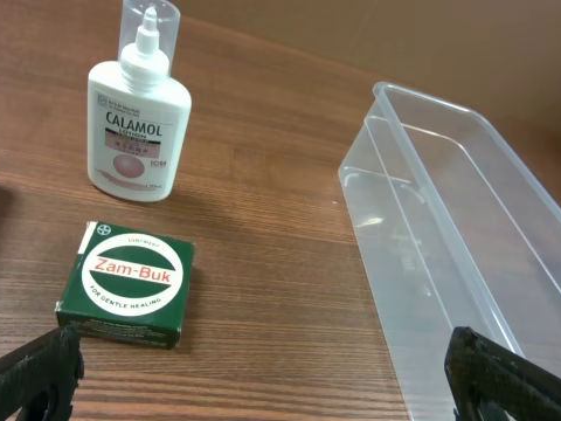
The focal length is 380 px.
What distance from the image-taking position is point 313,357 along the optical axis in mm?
252

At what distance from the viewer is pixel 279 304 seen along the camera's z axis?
0.270 m

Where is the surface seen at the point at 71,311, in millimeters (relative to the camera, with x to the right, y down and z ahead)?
(-107, 52, 190)

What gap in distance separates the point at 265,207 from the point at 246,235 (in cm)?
3.9

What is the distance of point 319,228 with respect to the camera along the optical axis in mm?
338

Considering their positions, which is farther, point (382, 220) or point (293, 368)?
point (382, 220)

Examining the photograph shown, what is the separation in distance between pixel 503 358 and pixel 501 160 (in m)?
0.332

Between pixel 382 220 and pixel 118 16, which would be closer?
pixel 382 220

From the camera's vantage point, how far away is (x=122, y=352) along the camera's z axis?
0.687ft

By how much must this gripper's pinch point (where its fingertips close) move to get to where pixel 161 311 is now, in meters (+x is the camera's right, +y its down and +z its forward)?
(-0.061, 0.022, 0.111)

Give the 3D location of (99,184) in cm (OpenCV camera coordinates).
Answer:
(-13.3, -1.9, 27.3)

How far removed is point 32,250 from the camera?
22.9cm

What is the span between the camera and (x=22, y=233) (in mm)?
234

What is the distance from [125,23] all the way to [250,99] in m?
0.248

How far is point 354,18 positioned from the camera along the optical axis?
580mm

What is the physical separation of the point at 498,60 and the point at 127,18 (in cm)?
66.1

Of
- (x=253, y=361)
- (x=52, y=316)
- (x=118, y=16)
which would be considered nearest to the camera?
(x=52, y=316)

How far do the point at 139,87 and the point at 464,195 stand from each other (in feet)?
1.045

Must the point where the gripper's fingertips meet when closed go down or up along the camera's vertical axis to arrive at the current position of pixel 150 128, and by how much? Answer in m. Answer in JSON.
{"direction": "up", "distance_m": 0.085}

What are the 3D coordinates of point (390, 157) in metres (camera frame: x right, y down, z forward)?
(0.086, -0.041, 0.299)

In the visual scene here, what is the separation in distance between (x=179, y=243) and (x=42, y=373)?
0.162 m

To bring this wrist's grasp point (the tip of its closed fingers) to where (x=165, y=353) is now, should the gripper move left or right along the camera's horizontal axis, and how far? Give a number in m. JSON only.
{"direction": "left", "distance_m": 0.063}

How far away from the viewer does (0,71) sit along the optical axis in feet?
1.068

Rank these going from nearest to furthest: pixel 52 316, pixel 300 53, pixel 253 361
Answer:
pixel 52 316, pixel 253 361, pixel 300 53

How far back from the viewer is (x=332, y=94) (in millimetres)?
530

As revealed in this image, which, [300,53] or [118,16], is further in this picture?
[300,53]

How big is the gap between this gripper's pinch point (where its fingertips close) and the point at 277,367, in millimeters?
157
